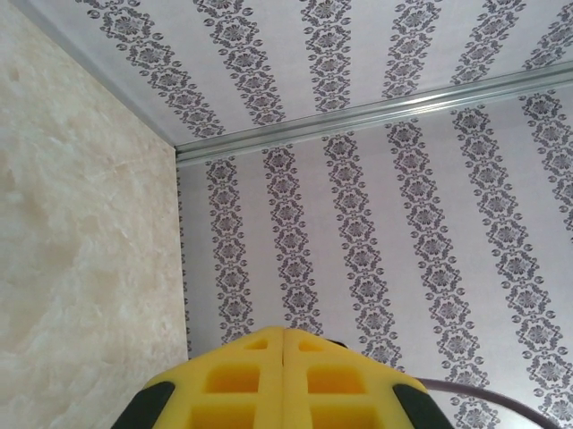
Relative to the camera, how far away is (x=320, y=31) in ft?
1.744

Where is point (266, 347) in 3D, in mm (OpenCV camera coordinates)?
(-3, 29, 80)

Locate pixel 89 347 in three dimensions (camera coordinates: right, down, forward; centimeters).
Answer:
(-21.5, 14.7, 39.3)

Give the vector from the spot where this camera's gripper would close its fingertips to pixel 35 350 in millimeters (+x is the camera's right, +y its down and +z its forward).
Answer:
(-229, 90, 230)

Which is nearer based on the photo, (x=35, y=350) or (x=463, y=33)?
(x=35, y=350)

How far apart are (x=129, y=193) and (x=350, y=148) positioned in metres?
0.449

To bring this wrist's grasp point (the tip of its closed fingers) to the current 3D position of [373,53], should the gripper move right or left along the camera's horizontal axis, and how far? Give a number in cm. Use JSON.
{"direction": "right", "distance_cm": 15.6}

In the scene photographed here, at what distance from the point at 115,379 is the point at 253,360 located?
1.431ft

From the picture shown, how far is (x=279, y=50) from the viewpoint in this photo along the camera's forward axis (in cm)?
55.8

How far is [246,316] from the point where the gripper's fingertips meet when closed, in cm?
63.4

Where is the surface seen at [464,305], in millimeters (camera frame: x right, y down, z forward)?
(335, 160, 637)

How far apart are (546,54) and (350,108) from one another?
0.372 meters

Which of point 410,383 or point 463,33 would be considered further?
point 463,33

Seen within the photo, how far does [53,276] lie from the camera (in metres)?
0.361

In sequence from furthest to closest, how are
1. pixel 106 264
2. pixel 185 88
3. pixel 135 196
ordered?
pixel 185 88 → pixel 135 196 → pixel 106 264

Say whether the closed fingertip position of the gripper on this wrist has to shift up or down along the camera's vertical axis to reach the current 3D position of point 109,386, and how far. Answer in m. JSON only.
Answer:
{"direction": "down", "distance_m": 0.166}

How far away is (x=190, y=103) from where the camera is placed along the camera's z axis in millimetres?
656

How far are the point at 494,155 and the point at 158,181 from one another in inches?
25.52

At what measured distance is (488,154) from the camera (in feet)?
2.272

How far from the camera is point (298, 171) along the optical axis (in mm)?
759

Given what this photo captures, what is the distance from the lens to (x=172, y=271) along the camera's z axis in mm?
624

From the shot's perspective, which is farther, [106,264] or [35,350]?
[106,264]

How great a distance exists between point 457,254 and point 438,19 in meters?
0.405

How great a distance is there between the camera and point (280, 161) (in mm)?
772

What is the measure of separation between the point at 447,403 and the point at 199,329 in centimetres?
47.6

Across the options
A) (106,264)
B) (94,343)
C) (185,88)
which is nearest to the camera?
(94,343)

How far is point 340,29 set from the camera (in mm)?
533
